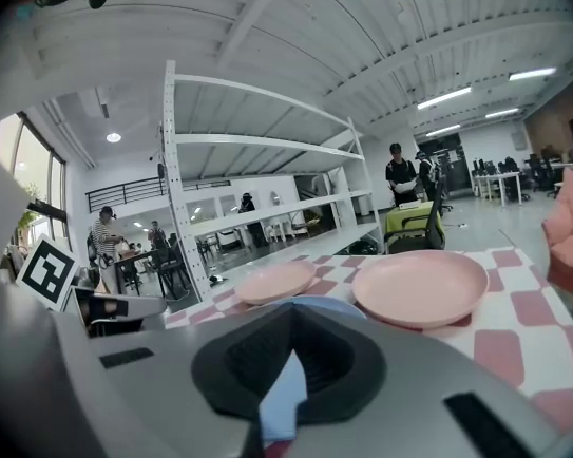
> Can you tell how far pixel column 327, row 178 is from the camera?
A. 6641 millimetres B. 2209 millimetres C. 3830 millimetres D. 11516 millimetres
B.
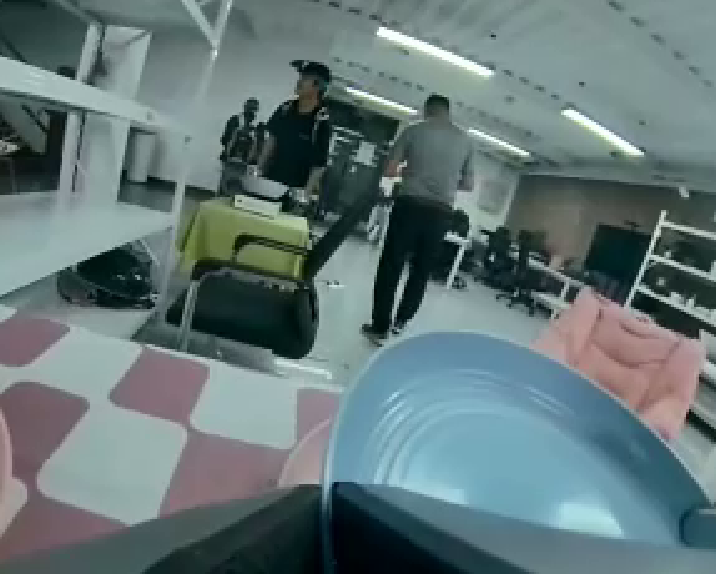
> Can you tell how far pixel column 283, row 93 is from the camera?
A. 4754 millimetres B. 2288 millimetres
A.
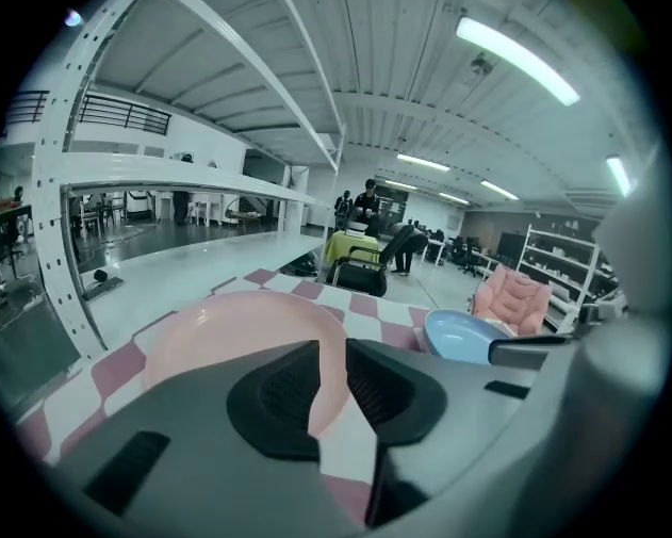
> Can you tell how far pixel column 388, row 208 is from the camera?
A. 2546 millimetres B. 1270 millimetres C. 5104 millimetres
C.
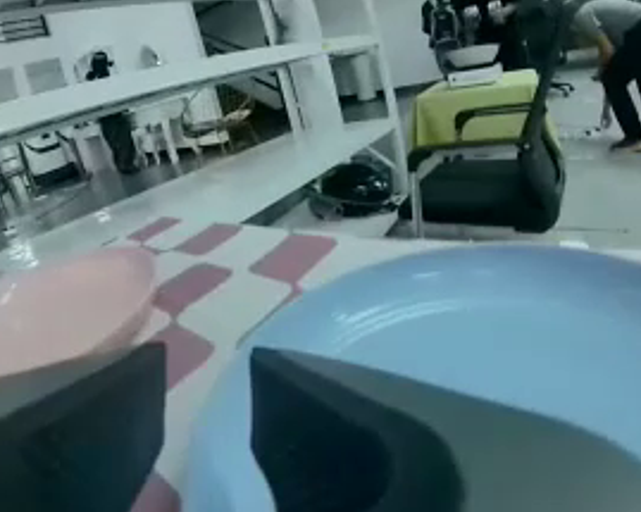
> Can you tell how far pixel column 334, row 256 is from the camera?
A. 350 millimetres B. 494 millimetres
A.
